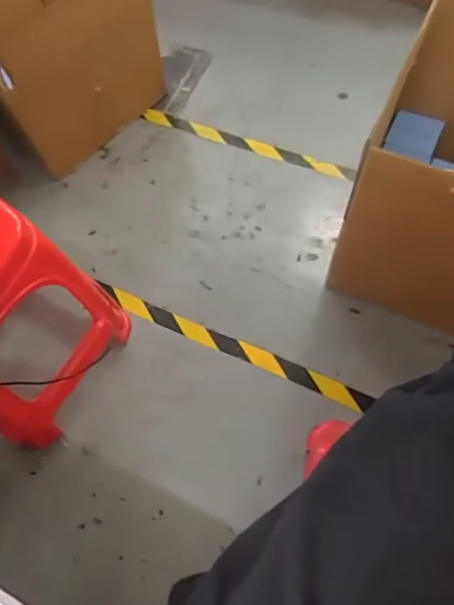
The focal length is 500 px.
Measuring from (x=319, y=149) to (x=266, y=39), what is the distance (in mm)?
412

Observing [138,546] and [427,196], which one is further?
[138,546]

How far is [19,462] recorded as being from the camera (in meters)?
0.99

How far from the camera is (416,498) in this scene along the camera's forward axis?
384 millimetres

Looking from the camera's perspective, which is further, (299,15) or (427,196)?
(299,15)

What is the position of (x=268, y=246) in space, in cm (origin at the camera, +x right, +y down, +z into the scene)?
(8.8, -13.3, 119.3)

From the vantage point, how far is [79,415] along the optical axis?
3.422 feet

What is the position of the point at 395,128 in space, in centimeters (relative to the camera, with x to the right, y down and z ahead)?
(37.6, -40.1, 117.1)

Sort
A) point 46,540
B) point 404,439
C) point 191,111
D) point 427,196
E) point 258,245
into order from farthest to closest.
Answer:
point 191,111
point 258,245
point 46,540
point 427,196
point 404,439

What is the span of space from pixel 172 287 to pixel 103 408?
31.3 centimetres

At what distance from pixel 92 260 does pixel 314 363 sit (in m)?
0.57

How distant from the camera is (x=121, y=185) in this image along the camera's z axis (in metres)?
1.29

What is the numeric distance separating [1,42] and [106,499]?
3.125ft

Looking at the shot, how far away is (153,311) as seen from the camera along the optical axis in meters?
1.13

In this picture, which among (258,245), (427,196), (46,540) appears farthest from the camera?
(258,245)

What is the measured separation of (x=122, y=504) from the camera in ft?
3.23

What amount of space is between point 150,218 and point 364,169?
0.63 meters

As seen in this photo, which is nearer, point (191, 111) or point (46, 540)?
point (46, 540)

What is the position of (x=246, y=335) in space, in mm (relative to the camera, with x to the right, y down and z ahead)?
(33, 72, 1109)

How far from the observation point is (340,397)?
1.05 m

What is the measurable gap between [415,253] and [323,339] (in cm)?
28.8

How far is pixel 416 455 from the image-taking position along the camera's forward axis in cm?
39.8

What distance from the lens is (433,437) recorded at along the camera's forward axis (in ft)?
1.35
